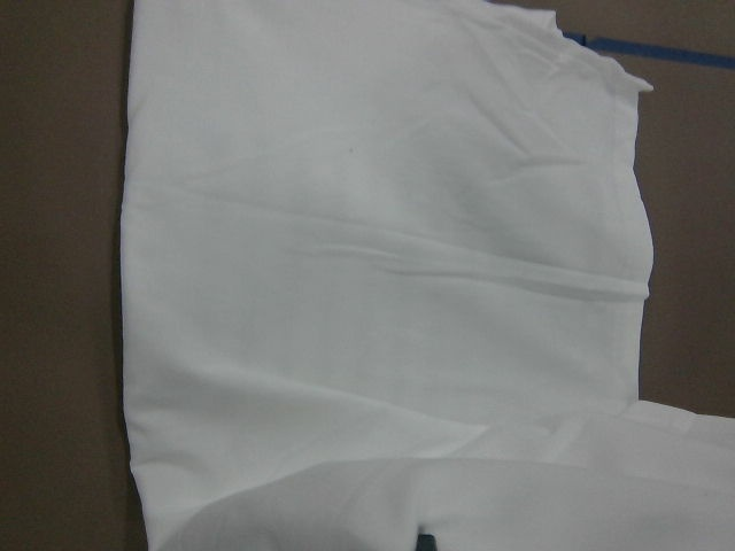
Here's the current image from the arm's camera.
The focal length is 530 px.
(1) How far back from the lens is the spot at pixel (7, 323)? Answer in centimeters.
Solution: ~25.5 cm
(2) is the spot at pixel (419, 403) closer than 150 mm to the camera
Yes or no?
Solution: No
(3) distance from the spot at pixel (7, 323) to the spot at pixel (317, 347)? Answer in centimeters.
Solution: ~15.4 cm
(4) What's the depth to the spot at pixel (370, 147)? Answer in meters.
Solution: ~0.321 m
